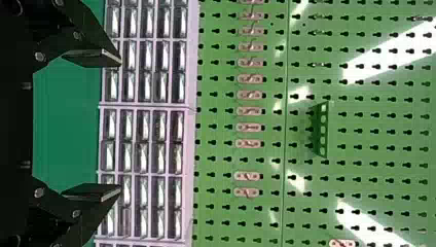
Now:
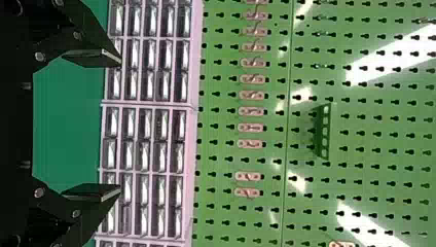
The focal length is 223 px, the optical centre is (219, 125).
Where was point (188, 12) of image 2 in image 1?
[184, 13]
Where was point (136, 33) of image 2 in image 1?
[132, 34]
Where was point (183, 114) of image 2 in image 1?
[181, 115]
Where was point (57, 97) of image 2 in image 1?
[53, 100]
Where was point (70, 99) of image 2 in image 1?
[67, 101]
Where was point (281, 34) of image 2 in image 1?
[277, 34]
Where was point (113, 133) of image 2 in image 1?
[111, 135]
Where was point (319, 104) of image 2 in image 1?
[316, 103]
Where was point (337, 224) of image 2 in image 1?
[337, 222]
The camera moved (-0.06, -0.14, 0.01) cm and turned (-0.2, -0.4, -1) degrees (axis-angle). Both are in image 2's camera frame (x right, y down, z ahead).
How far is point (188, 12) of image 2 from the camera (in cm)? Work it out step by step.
Match in image 1: (184, 13)
Lens distortion: small
Corrected for the turn = (184, 13) rotated by (0.2, 0.4, 1) degrees = (188, 12)
Disparity in x = 188 − 188 = 0 px, too small to triangulate
Depth ≈ 53.4 cm
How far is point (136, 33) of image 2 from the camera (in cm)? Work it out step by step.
Match in image 1: (132, 34)
Lens distortion: small
Corrected for the turn = (132, 34) rotated by (0.2, 0.4, 1) degrees = (135, 32)
Disparity in x = 135 − 136 = -1 px, too small to triangulate
Depth ≈ 54.6 cm
